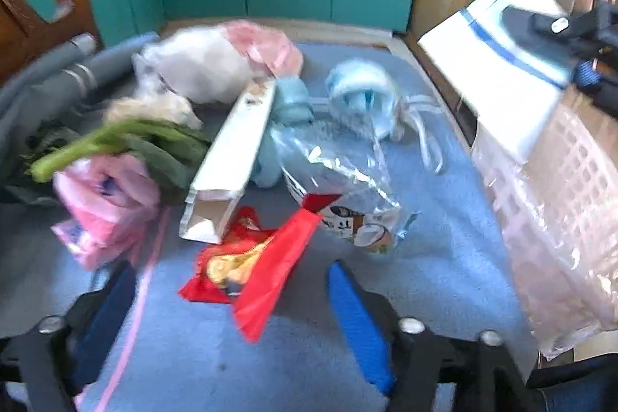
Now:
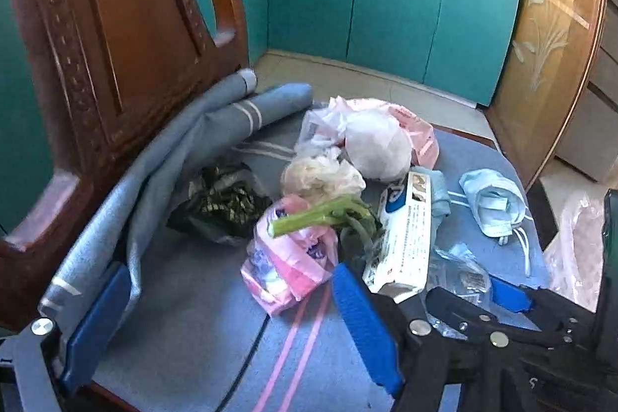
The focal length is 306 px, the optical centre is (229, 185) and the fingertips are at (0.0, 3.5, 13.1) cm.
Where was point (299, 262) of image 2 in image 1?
[87, 203]
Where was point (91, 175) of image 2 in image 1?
out of view
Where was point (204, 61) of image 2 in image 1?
[34, 40]
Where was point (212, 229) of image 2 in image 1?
[28, 192]
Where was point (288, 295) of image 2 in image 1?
[93, 243]
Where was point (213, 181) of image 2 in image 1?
[36, 146]
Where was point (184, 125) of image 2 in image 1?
[3, 100]
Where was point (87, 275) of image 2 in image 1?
out of view
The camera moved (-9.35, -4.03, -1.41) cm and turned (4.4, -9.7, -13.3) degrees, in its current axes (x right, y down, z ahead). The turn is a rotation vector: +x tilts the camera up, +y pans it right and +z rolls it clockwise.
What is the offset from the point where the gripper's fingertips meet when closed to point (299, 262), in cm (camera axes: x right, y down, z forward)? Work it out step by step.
Same point in image 1: (87, 203)
Lens distortion: too large to triangulate
Depth by eye ≈ 17.8 cm
Right of the camera ≈ 4.2 cm
Down from the camera ≈ 4.7 cm
Offset = (right, down, depth) - fingertips = (4.2, 4.7, 17.8) - (0.0, 3.5, 13.1) = (4.2, 1.2, 4.7) cm
Would the fingertips close on that exact spot? no
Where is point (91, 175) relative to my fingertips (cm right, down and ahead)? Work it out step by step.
Same point in image 1: out of view, so can't triangulate
Depth by eye ≈ 17.8 cm
Right of the camera ≈ -8.7 cm
Down from the camera ≈ -0.6 cm
Offset = (right, down, depth) - fingertips = (-8.7, -0.6, 17.8) - (0.0, 3.5, 13.1) = (-8.7, -4.1, 4.7) cm
Would the fingertips close on that exact spot? no
